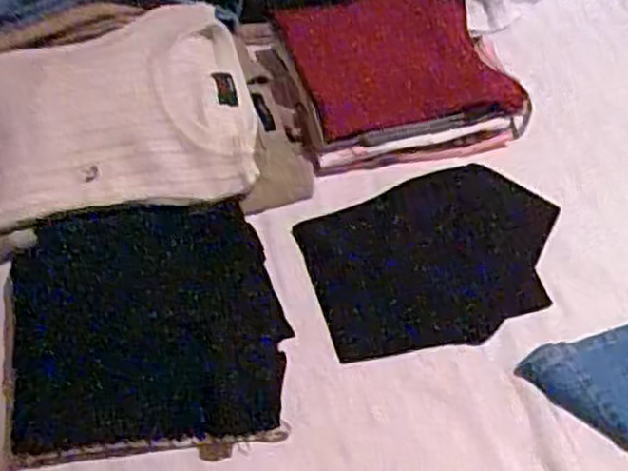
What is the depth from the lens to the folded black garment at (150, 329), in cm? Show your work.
Edges: (11, 331), (292, 331)
True size parallel to the image plane ~ 26.4 cm
Size in pixels = 292 - 11 = 281 px
Focal length ~ 750 px
Distance = focal length * true size / size in pixels = 750 * 26.4 / 281 = 70.5 cm
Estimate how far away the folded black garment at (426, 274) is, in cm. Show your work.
Edges: (318, 301), (559, 211)
True size parallel to the image plane ~ 26.4 cm
Size in pixels = sqrt((559 - 318)**2 + (301 - 211)**2) = 257 px
Distance = focal length * true size / size in pixels = 750 * 26.4 / 257 = 77.0 cm
